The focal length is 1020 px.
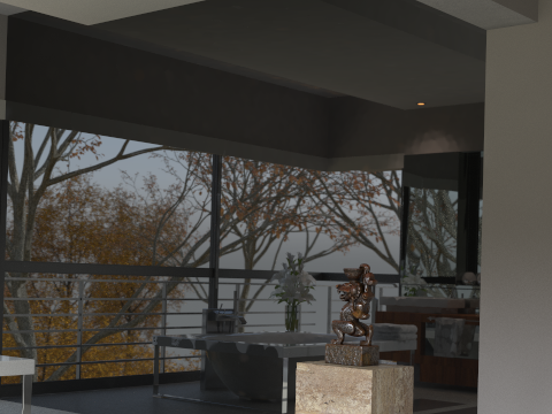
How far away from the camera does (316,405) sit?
3.75 metres

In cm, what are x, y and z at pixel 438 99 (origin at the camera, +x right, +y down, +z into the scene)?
(85, -57, 557)

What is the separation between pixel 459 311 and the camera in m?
5.41

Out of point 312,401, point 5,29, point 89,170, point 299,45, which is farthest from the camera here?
point 5,29

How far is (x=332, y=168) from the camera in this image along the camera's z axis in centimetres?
594

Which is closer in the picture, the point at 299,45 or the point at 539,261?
the point at 539,261

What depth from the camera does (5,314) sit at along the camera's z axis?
7.67 m

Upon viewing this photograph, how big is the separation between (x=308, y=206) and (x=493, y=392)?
151cm

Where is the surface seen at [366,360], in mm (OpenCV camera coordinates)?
(328, 565, 3784)

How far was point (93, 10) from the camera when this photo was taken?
6901 millimetres

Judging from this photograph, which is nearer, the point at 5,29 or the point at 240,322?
the point at 240,322

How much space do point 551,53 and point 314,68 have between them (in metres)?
1.40

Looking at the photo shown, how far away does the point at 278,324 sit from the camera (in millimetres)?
6093

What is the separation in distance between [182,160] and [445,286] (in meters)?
2.04

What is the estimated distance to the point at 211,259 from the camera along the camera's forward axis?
21.2 feet

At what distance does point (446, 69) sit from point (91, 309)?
3.04m

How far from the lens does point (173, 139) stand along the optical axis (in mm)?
6721

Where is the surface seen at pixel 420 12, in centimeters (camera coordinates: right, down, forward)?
(77, -105, 568)

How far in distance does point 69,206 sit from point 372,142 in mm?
2540

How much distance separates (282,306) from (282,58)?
149cm

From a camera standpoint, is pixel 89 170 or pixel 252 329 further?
pixel 89 170

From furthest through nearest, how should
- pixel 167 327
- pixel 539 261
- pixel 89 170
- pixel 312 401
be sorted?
pixel 89 170 > pixel 167 327 > pixel 539 261 > pixel 312 401

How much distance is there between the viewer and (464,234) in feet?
17.8
